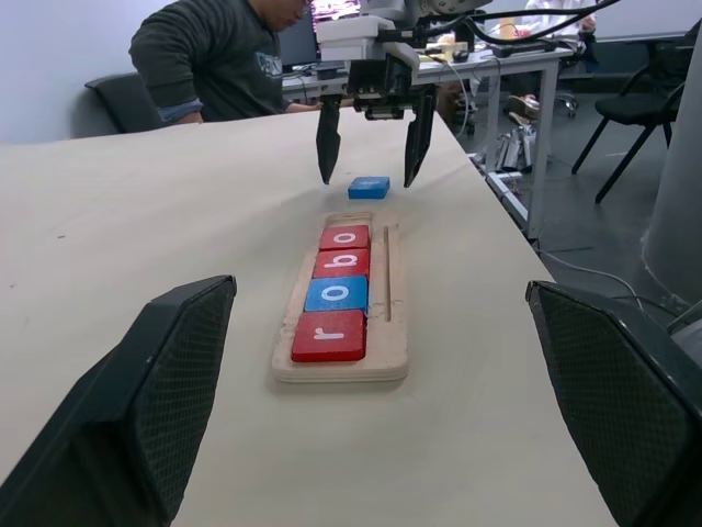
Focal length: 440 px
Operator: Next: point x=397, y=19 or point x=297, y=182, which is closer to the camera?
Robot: Point x=397, y=19, by the look of it.
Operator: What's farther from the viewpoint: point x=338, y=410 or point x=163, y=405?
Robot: I'd go with point x=338, y=410.
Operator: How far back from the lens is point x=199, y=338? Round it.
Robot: It's roughly 3 inches from the lens.
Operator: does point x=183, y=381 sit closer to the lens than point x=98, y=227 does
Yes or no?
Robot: yes
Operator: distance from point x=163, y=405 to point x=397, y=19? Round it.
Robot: Close to 13 inches.
